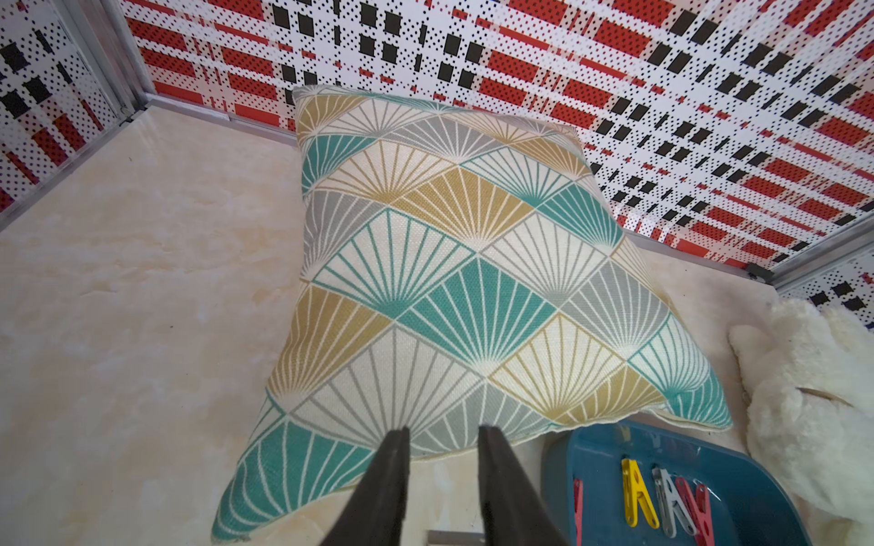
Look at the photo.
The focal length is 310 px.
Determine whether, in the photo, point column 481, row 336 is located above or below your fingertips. Above.
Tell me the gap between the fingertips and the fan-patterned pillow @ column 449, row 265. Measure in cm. About 13.2 centimeters.
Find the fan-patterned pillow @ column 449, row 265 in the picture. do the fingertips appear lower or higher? Lower.
